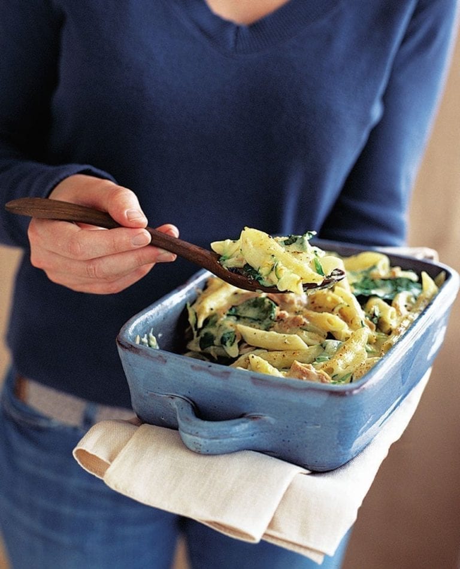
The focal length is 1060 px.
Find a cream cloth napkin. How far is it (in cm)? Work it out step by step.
Pixel: (241, 483)
Edges: (76, 459), (366, 493)
Span in pixels = √((366 - 76)² + (493 - 459)²) = 292 px
Physical span ≈ 21.7 cm
Depth = focal length × physical span / span in pixels = 1060 × 21.7 / 292 = 78.8 cm
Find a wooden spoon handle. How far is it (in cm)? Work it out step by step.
Pixel: (107, 222)
Edges: (8, 203), (215, 258)
Span in pixels = √((215 - 8)² + (258 - 203)²) = 214 px
Physical span ≈ 18.4 cm
Depth = focal length × physical span / span in pixels = 1060 × 18.4 / 214 = 91.1 cm
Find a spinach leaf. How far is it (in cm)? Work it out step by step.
Pixel: (385, 287)
Edges: (351, 287), (421, 286)
Span in pixels = √((421 - 351)² + (287 - 286)²) = 70 px
Physical span ≈ 6.6 cm
Depth = focal length × physical span / span in pixels = 1060 × 6.6 / 70 = 99.9 cm
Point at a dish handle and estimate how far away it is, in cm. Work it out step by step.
Pixel: (217, 429)
Edges: (150, 396), (268, 441)
Span in pixels = √((268 - 150)² + (441 - 396)²) = 126 px
Physical span ≈ 9.5 cm
Depth = focal length × physical span / span in pixels = 1060 × 9.5 / 126 = 79.9 cm
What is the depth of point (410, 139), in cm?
120.5
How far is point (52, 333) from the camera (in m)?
1.149
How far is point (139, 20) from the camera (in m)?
1.036
